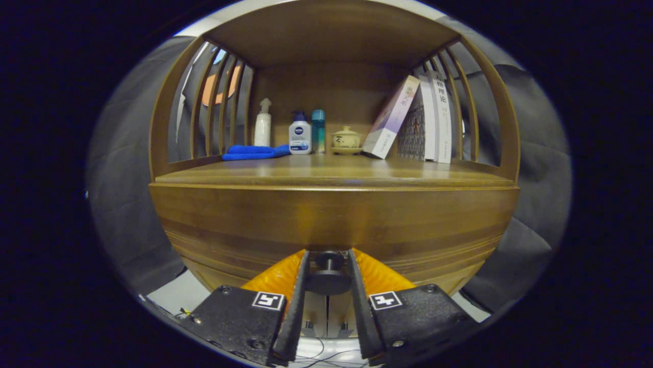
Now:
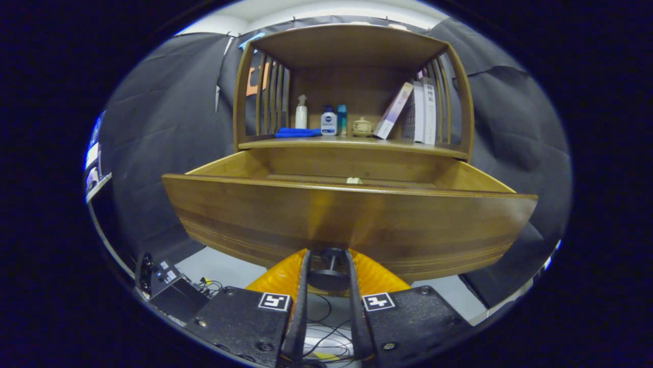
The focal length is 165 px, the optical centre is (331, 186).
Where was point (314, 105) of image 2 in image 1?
[281, 112]
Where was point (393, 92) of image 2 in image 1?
[388, 92]
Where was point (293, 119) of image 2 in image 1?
[252, 133]
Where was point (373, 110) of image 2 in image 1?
[361, 116]
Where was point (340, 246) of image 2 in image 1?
moved
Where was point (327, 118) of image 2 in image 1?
[298, 130]
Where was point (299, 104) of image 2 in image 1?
[261, 111]
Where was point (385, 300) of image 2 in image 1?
on the gripper
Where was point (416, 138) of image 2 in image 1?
[427, 154]
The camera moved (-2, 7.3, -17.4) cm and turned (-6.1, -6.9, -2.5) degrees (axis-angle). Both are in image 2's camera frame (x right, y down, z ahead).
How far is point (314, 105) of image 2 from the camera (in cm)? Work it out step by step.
Match in image 1: (281, 112)
Lens distortion: too large to triangulate
Estimated depth: about 60.4 cm
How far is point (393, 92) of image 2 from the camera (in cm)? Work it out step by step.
Match in image 1: (388, 92)
Lens distortion: too large to triangulate
Estimated depth: about 52.0 cm
